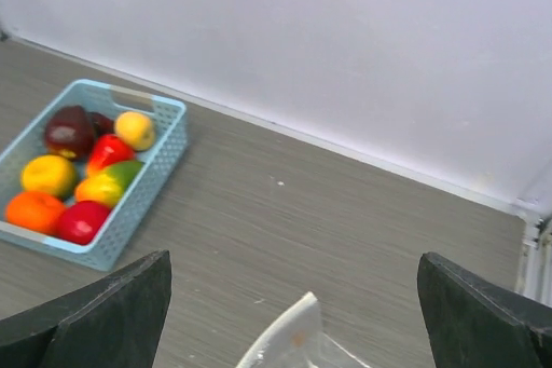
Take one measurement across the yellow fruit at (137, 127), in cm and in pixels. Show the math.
Physical size ≈ 5.5 cm
Edge pixels: (125, 143), (146, 117)
Apparent size = √((146 - 125)² + (143 - 117)²) = 33 px
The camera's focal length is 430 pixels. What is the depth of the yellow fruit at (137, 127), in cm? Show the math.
Depth = focal length × physical size / apparent size = 430 × 5.5 / 33 = 71.7 cm
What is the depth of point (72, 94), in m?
0.710
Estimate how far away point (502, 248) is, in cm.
65.7
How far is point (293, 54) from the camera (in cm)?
68.0
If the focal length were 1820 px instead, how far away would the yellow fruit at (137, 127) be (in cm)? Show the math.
Depth = focal length × physical size / apparent size = 1820 × 5.5 / 33 = 303.3 cm
